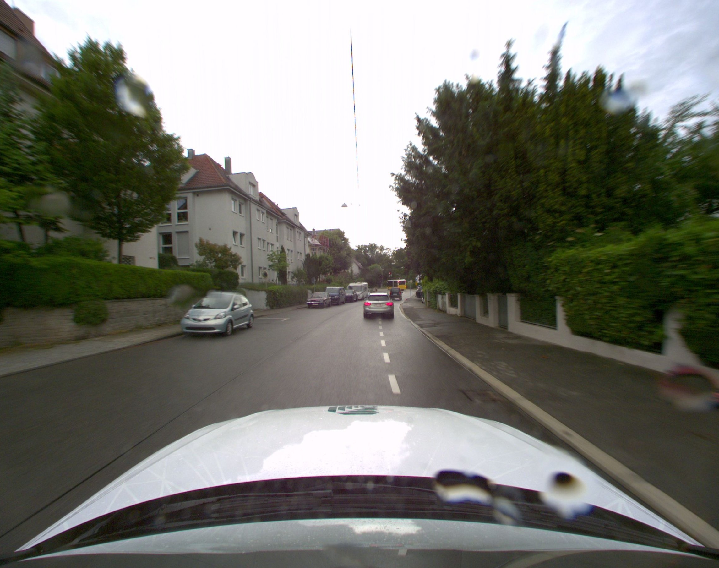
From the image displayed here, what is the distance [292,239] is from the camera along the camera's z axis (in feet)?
134

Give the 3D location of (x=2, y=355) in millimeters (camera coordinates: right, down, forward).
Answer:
(-8566, 1700, 6971)

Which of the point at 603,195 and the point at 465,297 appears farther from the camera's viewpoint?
the point at 465,297

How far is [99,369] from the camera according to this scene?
19.4 feet

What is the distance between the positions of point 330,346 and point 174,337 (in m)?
5.73

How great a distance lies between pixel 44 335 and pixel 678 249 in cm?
1458

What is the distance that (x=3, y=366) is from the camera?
236 inches

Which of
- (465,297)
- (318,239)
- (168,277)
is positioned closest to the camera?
(168,277)

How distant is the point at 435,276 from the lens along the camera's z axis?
12.6m

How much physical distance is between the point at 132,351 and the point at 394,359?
6.73 m

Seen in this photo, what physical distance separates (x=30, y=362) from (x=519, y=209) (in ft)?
39.1

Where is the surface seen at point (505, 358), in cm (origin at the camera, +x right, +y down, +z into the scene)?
(307, 155, 652)

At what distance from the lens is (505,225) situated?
8330 mm

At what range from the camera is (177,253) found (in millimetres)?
25035

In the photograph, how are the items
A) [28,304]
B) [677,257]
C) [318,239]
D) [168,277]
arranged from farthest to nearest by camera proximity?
[318,239] → [168,277] → [28,304] → [677,257]

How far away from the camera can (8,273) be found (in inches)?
329

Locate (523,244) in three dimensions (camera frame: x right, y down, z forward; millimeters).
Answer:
(4483, -1072, 8566)

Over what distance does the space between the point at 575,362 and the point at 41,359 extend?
11.3 metres

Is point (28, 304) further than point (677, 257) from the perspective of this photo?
Yes

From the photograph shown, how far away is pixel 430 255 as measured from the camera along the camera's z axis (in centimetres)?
1091

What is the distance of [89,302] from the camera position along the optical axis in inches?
362

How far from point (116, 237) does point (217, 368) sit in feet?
32.4

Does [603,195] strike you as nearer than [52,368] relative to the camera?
No
